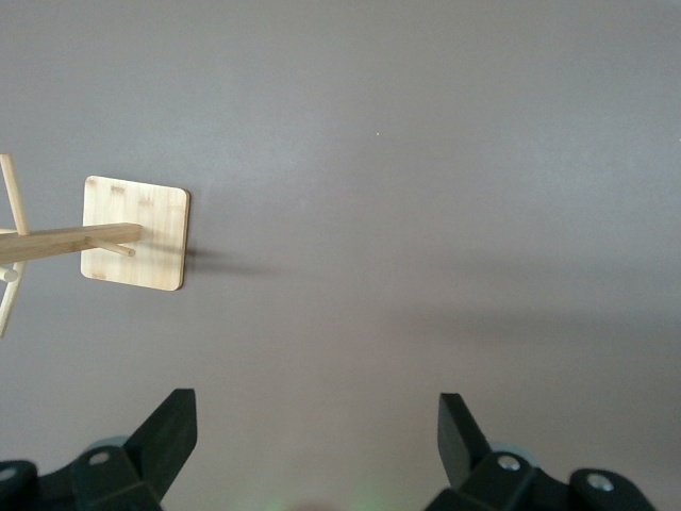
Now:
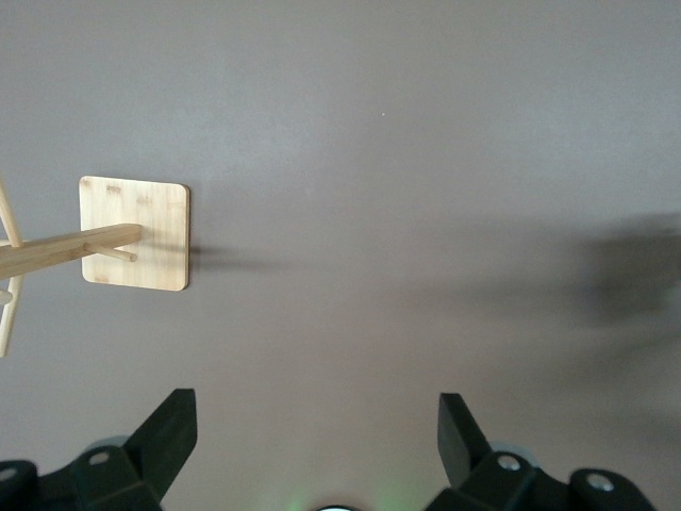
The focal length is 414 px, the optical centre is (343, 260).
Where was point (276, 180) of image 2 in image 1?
[273, 189]
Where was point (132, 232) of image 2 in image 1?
[132, 231]
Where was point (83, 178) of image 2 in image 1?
[89, 177]
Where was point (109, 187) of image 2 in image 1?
[113, 188]
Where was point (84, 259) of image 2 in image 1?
[84, 253]
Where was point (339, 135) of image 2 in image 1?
[335, 150]
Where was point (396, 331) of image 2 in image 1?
[380, 341]
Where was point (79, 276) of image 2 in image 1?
[77, 270]
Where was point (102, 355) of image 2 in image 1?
[93, 350]
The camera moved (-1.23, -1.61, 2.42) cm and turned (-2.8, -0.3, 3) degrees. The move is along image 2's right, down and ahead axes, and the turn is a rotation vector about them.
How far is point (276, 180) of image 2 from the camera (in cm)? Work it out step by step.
In image 1: (273, 189)
Lens distortion: small
Corrected for the turn = (273, 189) rotated by (2.8, 0.3, -3) degrees = (270, 172)
Parallax in y = 172 - 180 = -8 px, too small to triangulate
Estimated depth ≈ 58.8 cm
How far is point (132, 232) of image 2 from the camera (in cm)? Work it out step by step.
In image 1: (132, 231)
Lens distortion: small
Corrected for the turn = (132, 231) rotated by (2.8, 0.3, -3) degrees = (132, 222)
Parallax in y = 222 - 232 = -10 px
Pixels from centre = 222 - 260 = -38 px
Depth = (focal length * move down - pixels from centre * move ahead) / parallax = (414 * (-1.61) - (-38) * 2.42) / (-10) = (-666.54 - (-91.96)) / (-10) = -574.58 / (-10) = 57.5 cm
